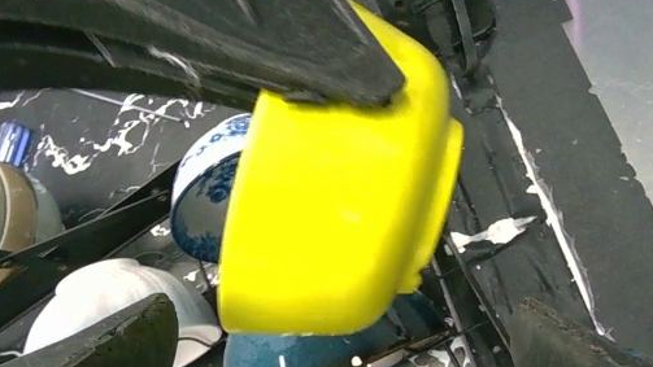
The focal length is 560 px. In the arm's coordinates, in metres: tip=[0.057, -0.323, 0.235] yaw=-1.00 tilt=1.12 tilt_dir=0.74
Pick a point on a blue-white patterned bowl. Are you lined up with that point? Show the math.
Blue-white patterned bowl: at (194, 226)
Spot straight below the gripper: (341, 304)
Offset right in the image ≈ -0.150 m
Offset up in the image ≈ 0.066 m
Image right, in the arm's axes = (cos(yaw), sin(yaw)) = (cos(-1.00), sin(-1.00)) = (0.540, -0.841)
Image up, in the arm's axes = (-sin(yaw), cos(yaw)) = (0.841, 0.540)
Move = offset right × image right + offset up × image up = -0.150 × (0.540, -0.841) + 0.066 × (0.841, 0.540) = (-0.025, 0.162) m
Target = tip + move = (0.057, -0.323) + (-0.025, 0.162) = (0.032, -0.161) m
Length of the move = √((-0.025)² + 0.162²) = 0.164 m
Lined up (within 0.02 m)? 0.164 ≥ 0.02, so no
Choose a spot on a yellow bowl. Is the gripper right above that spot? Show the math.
Yellow bowl: at (347, 167)
Spot straight below the gripper: (341, 304)
Offset right in the image ≈ 0.008 m
Offset up in the image ≈ 0.031 m
Image right, in the arm's axes = (cos(yaw), sin(yaw)) = (cos(-1.00), sin(-1.00)) = (0.540, -0.841)
Image up, in the arm's axes = (-sin(yaw), cos(yaw)) = (0.841, 0.540)
Move = offset right × image right + offset up × image up = 0.008 × (0.540, -0.841) + 0.031 × (0.841, 0.540) = (0.030, 0.010) m
Target = tip + move = (0.057, -0.323) + (0.030, 0.010) = (0.087, -0.313) m
Length of the move = √(0.030² + 0.010²) = 0.032 m
Lined up (within 0.02 m)? 0.032 ≥ 0.02, so no
